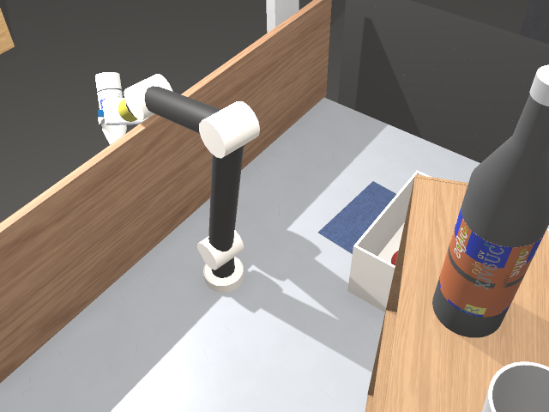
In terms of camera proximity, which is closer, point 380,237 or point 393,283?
point 393,283

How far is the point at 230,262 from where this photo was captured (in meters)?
1.409

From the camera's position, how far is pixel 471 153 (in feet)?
6.272

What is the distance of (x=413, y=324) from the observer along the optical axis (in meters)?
0.646

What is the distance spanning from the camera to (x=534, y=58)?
1597mm

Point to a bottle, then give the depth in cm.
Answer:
(498,225), 51.1 cm

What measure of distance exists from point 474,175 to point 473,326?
0.179 m

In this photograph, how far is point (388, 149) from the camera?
5.901 feet

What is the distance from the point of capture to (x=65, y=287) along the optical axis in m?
1.333

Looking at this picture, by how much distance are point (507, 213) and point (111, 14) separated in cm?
388.7

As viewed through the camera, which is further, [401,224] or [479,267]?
[401,224]

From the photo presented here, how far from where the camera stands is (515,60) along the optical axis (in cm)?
163.4

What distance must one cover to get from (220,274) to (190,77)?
7.330 feet

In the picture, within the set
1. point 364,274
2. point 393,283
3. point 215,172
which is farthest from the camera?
point 364,274

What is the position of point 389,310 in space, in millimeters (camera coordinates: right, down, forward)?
(198, 179, 1028)

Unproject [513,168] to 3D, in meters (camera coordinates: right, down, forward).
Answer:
(0.194, -0.030, 0.486)

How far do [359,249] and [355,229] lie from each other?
268 mm

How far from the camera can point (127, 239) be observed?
4.729ft
